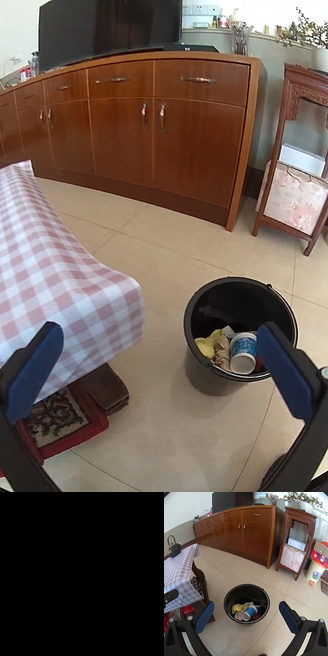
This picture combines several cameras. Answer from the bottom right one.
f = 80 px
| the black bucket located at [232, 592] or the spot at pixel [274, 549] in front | the black bucket located at [232, 592] |
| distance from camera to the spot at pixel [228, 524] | 96 cm |
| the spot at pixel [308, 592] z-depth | 66 cm |
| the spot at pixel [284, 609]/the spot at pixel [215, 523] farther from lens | the spot at pixel [215, 523] |
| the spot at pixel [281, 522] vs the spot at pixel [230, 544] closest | the spot at pixel [281, 522] |
